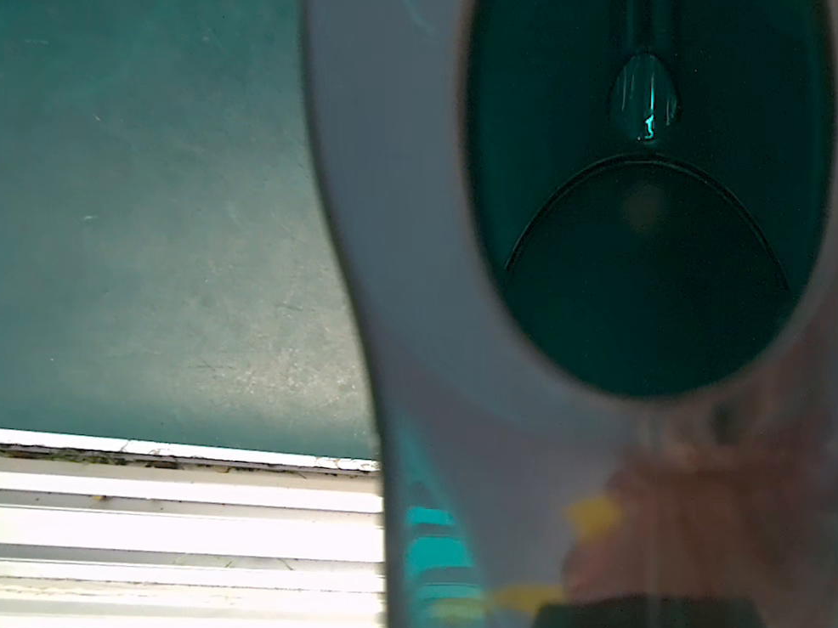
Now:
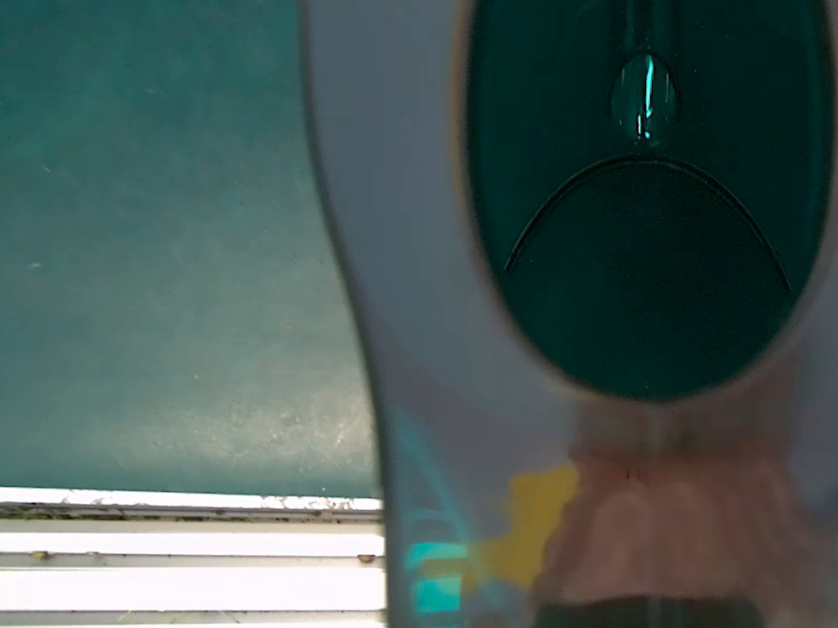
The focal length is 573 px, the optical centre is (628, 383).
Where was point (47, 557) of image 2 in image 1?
[105, 499]
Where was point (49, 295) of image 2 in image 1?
[103, 248]
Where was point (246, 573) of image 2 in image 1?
[299, 526]
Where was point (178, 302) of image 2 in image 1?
[234, 263]
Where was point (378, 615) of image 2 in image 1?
hidden
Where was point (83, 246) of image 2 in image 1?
[137, 200]
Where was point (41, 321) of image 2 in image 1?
[95, 274]
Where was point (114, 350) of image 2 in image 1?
[169, 307]
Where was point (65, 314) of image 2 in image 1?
[120, 269]
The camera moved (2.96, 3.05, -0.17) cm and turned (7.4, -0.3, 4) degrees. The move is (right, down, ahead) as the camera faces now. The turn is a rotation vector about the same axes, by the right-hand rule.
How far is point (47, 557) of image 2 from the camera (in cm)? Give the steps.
Same point in image 1: (105, 499)
Lens distortion: small, but non-square pixels can throw off triangulation
Estimated depth ≈ 28.7 cm
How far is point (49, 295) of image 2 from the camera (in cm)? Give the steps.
Same point in image 1: (103, 248)
Lens distortion: small, but non-square pixels can throw off triangulation
Estimated depth ≈ 25.9 cm
